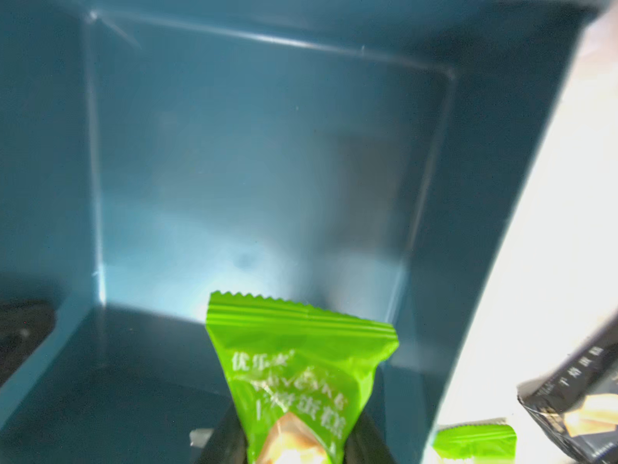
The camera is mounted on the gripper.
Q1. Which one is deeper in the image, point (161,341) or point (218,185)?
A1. Point (161,341).

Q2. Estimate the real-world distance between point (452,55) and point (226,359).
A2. Roughly 5.6 in.

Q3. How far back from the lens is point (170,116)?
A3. Roughly 5.2 in.

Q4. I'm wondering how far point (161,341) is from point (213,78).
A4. Roughly 5.9 in.

